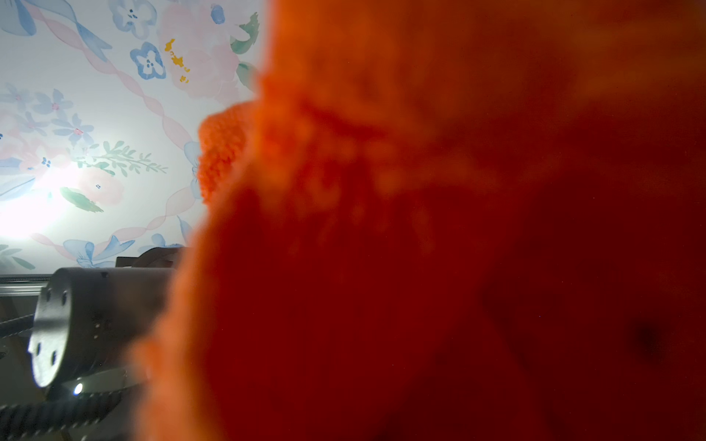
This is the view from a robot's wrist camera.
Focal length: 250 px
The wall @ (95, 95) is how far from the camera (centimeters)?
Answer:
51.4
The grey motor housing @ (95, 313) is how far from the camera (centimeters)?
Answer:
13.2
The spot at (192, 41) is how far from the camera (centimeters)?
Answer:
52.6
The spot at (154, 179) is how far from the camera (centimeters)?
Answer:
61.7
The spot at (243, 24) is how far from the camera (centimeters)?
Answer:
54.2
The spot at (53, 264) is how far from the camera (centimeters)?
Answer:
65.6
